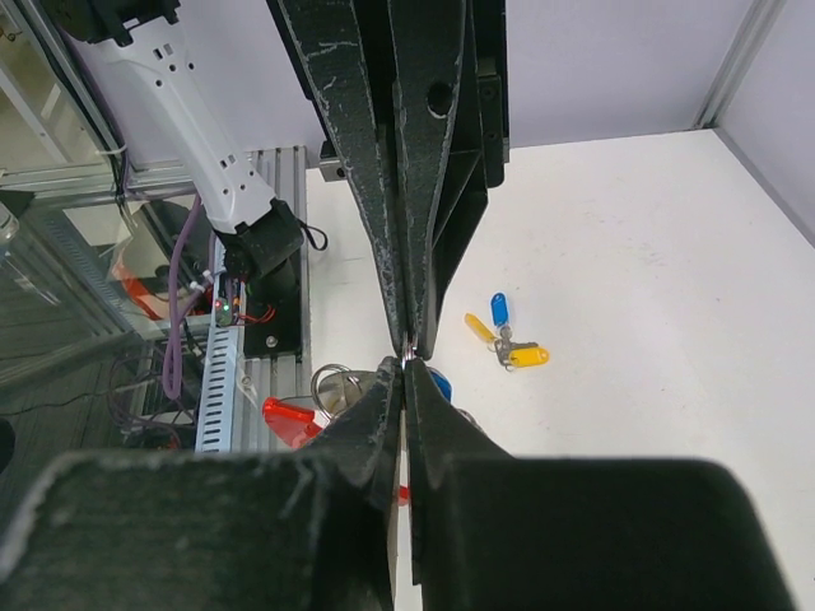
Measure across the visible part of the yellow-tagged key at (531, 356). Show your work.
True size ~ 4.7 cm
Opposite edges: (508, 359), (547, 355)
Size in the image = sqrt((547 - 508)**2 + (359 - 355)**2) = 39 px
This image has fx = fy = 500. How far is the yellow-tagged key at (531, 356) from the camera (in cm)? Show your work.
Distance from the camera = focal length * true size / size in the image = 500 * 4.7 / 39 = 60.3 cm
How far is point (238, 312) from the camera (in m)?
0.636
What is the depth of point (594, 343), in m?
0.598
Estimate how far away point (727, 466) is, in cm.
50.7
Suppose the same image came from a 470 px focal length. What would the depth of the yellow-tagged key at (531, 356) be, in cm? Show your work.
Distance from the camera = focal length * true size / size in the image = 470 * 4.7 / 39 = 56.6 cm
